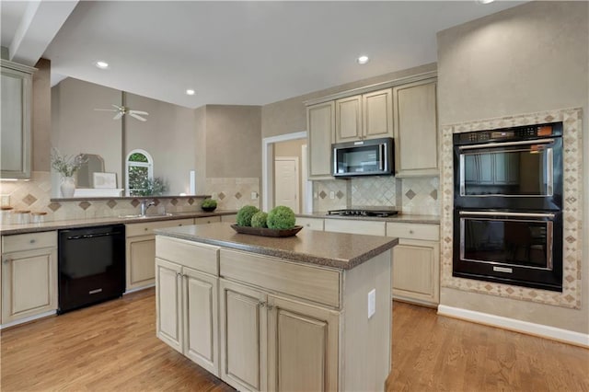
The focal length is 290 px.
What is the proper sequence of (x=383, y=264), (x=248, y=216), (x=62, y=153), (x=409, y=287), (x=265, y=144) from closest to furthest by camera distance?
(x=383, y=264) → (x=248, y=216) → (x=409, y=287) → (x=265, y=144) → (x=62, y=153)

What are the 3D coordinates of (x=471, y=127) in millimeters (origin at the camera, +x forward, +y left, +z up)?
(2609, -1608, 622)

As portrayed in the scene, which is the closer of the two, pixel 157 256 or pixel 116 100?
pixel 157 256

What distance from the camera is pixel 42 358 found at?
2072 millimetres

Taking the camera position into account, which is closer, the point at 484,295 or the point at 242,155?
the point at 484,295

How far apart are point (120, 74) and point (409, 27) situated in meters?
3.39

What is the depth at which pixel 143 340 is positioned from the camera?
232 centimetres

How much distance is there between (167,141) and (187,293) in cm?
787

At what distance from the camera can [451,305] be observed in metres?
2.73

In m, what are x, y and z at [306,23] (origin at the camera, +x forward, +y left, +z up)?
(2.59, -0.10, 1.56)

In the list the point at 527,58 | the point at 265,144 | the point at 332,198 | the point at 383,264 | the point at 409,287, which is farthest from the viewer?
the point at 265,144

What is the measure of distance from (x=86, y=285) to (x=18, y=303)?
19.9 inches

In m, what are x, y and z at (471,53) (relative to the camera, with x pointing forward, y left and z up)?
(2.62, -1.61, 1.30)

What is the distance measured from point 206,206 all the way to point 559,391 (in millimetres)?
4286

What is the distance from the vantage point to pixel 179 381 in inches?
71.0

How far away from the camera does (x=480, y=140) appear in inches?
101

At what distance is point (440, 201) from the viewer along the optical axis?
2807 mm

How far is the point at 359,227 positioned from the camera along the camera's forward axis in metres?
3.25

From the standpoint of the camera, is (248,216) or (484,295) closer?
(248,216)

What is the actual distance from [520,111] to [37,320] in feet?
15.4

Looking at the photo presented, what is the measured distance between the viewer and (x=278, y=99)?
15.7ft

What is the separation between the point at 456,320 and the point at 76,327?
135 inches

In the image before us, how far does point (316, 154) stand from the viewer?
404 centimetres
